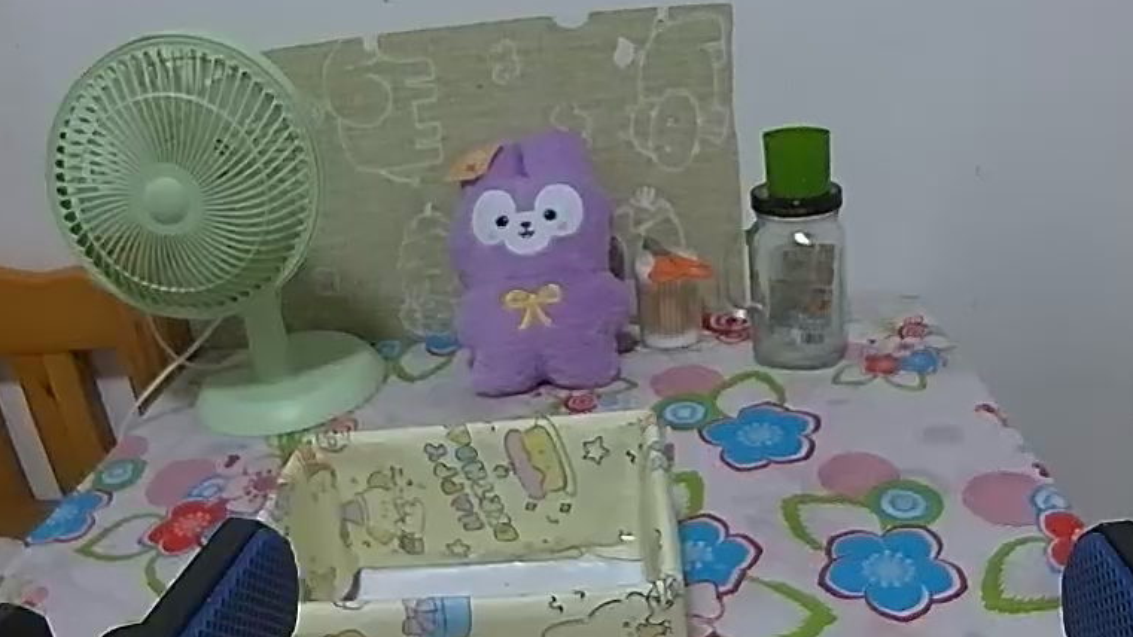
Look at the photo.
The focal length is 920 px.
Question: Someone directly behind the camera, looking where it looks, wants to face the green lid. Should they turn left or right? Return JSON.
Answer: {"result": "right"}

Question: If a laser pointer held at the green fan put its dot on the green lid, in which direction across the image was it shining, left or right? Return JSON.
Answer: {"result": "right"}

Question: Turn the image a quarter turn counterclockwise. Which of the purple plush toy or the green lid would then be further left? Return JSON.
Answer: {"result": "the green lid"}

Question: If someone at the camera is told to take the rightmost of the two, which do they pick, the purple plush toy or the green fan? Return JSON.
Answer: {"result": "the purple plush toy"}

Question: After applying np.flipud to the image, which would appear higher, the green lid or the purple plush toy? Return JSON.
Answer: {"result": "the purple plush toy"}

